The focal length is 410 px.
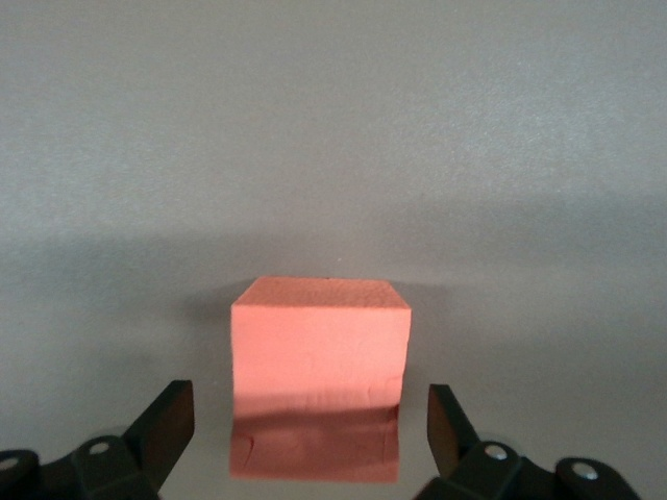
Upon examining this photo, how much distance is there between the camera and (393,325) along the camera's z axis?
0.130 metres

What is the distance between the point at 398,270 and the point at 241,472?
0.337ft

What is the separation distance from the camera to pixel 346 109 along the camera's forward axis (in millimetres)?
177

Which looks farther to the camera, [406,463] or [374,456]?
[406,463]

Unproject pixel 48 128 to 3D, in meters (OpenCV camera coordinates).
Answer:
(-0.127, -0.056, 0.177)

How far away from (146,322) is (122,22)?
132mm

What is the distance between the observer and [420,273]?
186mm

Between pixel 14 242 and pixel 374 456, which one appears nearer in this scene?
pixel 374 456

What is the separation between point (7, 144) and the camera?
0.178 m

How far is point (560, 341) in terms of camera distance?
0.624ft

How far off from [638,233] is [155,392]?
0.238 m

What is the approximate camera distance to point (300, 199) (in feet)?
0.595

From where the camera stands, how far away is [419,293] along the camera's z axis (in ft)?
0.612

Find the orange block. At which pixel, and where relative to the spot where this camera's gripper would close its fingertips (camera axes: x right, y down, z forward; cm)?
[318, 374], offset (0.4, -2.3, -3.2)

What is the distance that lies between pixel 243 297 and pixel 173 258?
0.206ft

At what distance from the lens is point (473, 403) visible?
0.635 ft

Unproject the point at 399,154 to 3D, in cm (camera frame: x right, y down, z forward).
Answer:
(2.8, -4.4, 17.9)
